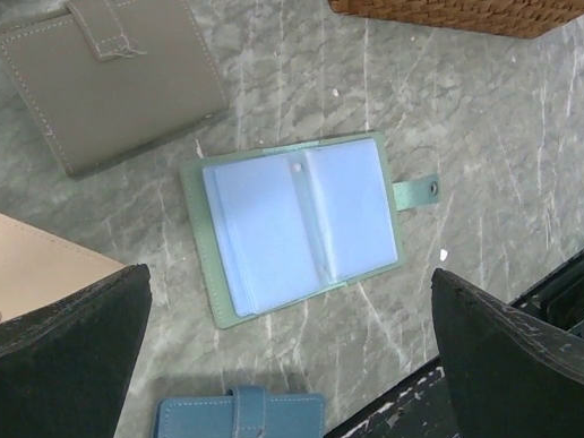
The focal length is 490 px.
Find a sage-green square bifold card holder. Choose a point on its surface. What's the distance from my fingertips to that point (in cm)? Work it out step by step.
Where the fingertips would meet: pixel (288, 277), depth: about 14.9 cm
Sage-green square bifold card holder: pixel (294, 205), depth: about 32.5 cm
Ahead = object depth - fingertip depth = 32.5 - 14.9 = 17.6 cm
Right of the fingertips: about -0.3 cm
Down from the fingertips: about -2.7 cm
Straight-line distance = sqrt(ahead^2 + right^2 + down^2) = sqrt(17.6^2 + (-0.3)^2 + (-2.7)^2) = 17.8 cm
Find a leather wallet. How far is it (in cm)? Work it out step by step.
Position in the image: (111, 67)
Edges: (27, 104), (202, 38)
Size in pixels = sqrt((202 - 27)^2 + (104 - 38)^2) = 187 px
Physical size: about 10.2 cm
Depth = focal length * physical size / size in pixels = 490 * 10.2 / 187 = 26.7 cm
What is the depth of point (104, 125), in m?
0.259
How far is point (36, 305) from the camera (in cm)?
23.3
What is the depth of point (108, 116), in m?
0.259
